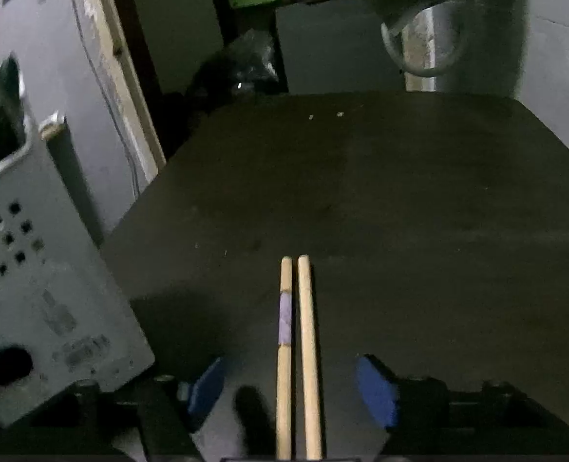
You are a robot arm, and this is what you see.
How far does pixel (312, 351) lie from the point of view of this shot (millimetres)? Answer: Around 183mm.
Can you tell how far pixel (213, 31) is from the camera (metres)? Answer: It's 1.766m away.
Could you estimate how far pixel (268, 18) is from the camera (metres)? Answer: Approximately 1.717m.
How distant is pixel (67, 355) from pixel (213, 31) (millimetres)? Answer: approx 2018mm
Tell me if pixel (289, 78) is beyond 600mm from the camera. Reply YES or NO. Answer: YES.
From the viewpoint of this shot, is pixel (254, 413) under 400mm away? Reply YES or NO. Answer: YES.
